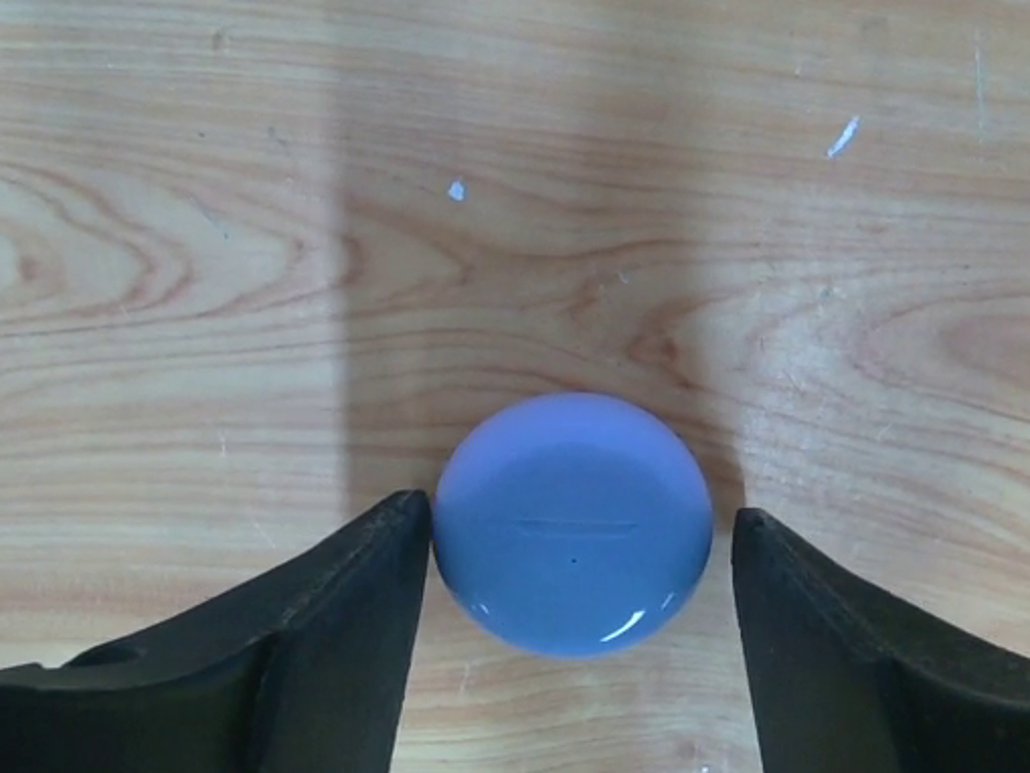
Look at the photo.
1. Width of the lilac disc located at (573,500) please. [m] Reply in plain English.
From the image, the width of the lilac disc located at (573,500) is estimated at 0.047 metres.
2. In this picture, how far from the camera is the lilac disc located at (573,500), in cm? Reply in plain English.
Seen from the camera, the lilac disc located at (573,500) lies at a depth of 13.0 centimetres.
